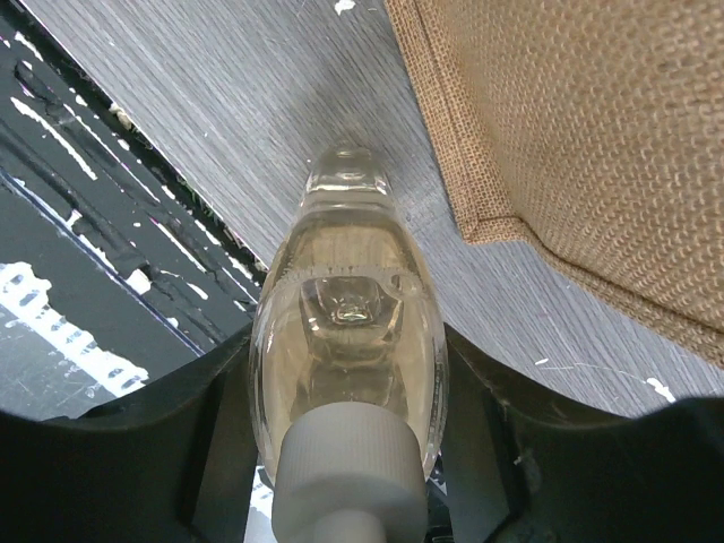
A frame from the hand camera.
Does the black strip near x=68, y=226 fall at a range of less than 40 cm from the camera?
yep

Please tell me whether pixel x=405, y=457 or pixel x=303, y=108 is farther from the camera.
pixel x=303, y=108

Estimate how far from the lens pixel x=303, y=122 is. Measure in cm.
22.2 cm

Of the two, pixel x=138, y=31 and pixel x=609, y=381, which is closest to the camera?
pixel x=138, y=31

